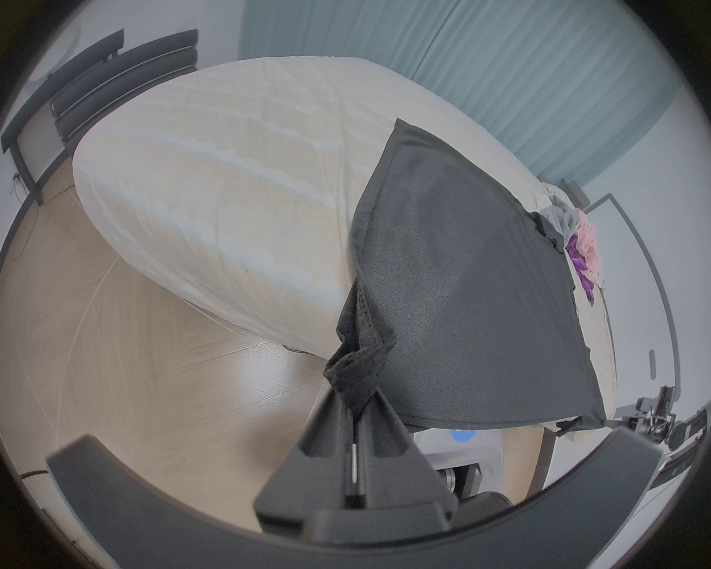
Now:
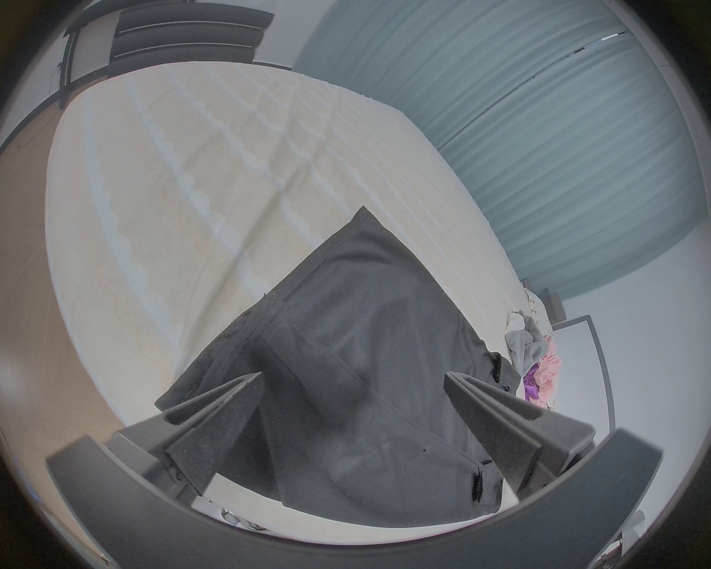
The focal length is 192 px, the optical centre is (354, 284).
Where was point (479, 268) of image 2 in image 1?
[494, 161]
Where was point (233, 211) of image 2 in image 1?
[318, 134]
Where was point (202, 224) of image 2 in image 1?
[304, 143]
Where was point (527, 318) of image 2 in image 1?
[551, 196]
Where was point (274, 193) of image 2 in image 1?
[335, 123]
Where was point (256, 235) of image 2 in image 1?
[343, 144]
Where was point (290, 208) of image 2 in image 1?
[350, 129]
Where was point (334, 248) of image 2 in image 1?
[392, 146]
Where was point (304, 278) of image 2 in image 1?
[387, 162]
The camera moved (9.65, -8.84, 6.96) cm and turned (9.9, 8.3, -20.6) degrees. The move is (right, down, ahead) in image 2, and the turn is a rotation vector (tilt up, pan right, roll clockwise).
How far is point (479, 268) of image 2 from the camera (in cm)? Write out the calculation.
Match in image 1: (494, 161)
Lens distortion: too large to triangulate
Depth ≈ 50.7 cm
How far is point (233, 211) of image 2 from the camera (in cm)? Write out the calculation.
Match in image 1: (318, 134)
Lens distortion: too large to triangulate
Depth ≈ 14.9 cm
